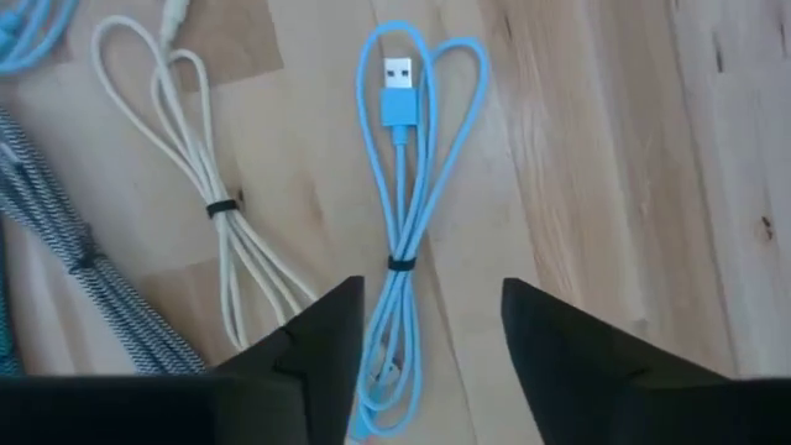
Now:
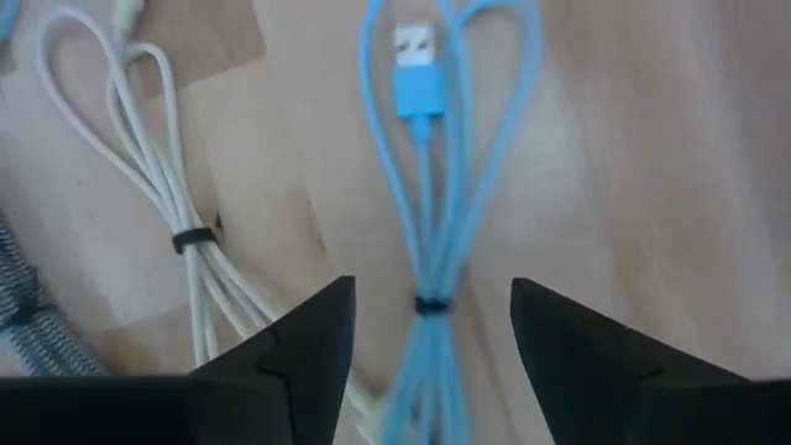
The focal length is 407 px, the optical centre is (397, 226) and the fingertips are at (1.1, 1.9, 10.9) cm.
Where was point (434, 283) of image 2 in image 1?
[403, 249]
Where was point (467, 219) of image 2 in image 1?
[428, 205]
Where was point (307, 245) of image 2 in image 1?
[308, 214]
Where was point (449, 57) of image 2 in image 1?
[423, 82]
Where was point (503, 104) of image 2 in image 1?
[460, 120]
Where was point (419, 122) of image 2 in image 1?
[398, 131]
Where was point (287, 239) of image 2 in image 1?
[294, 209]
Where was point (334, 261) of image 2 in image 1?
[330, 230]
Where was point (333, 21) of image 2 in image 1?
[337, 47]
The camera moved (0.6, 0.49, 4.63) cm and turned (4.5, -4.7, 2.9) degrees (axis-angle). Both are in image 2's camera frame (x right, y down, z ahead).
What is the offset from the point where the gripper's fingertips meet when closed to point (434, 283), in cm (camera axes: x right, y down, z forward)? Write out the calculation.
Same point in image 1: (403, 249)
Lens distortion: small
Corrected for the turn = (403, 249) rotated by (-4.5, 4.7, -2.9) degrees = (439, 280)
Disparity in x = 439 − 434 = 5 px, too small to triangulate
Estimated depth ≈ 12.7 cm
Right of the camera = (x − centre x) × depth / focal length = (434 − 397) × 12.7 / 407 = 1.2 cm
Down from the camera = (y − centre y) × depth / focal length = (283 − 226) × 12.7 / 407 = 1.8 cm
From the fingertips = (right, down, depth) − fingertips = (1.2, 1.8, 12.7) − (1.1, 1.9, 10.9) = (0.1, -0.1, 1.8) cm
Would closing now pinch that exact spot? no
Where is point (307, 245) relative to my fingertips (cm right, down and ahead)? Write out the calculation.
Same point in image 1: (308, 214)
Lens distortion: small
Corrected for the turn = (308, 214) rotated by (-4.5, 4.7, -2.9) degrees = (343, 250)
Disparity in x = 343 − 307 = 36 px
Pixels from centre = 343 − 397 = -54 px
Depth = (focal length × move right − pixels from centre × move ahead) / disparity = (407 × 0.6 − (-54) × 4.63) / 36 = (244.2 − (-250.02)) / 36 = 494.22 / 36 = 13.7 cm
Right of the camera = (x − centre x) × depth / focal length = (307 − 397) × 13.7 / 407 = -3.0 cm
Down from the camera = (y − centre y) × depth / focal length = (245 − 226) × 13.7 / 407 = 0.6 cm
From the fingertips = (right, down, depth) − fingertips = (-3.0, 0.6, 13.7) − (1.1, 1.9, 10.9) = (-4.1, -1.3, 2.8) cm
Would closing now pinch that exact spot? no
